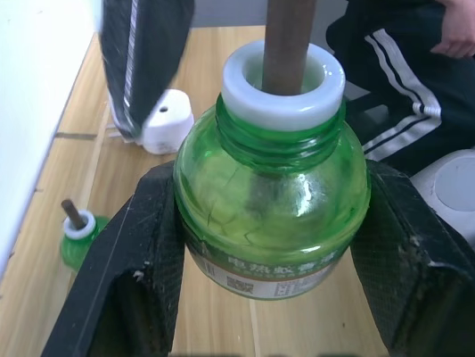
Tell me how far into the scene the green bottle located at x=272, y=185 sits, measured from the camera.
Approximately 6.3 cm.
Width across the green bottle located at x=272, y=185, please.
Approximately 3.9 cm.
